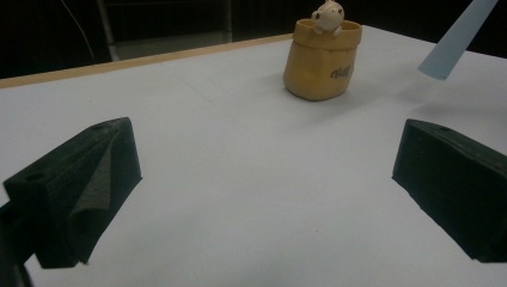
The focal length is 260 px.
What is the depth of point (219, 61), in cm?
40.3
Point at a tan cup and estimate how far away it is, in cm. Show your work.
Position in the image: (322, 60)
Opposite edges: (292, 43), (354, 58)
Size in pixels = sqrt((354 - 292)^2 + (58 - 43)^2) = 64 px
Physical size: about 7.3 cm
Depth = focal length * physical size / size in pixels = 260 * 7.3 / 64 = 29.7 cm
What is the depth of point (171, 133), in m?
0.24
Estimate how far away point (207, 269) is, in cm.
13.8
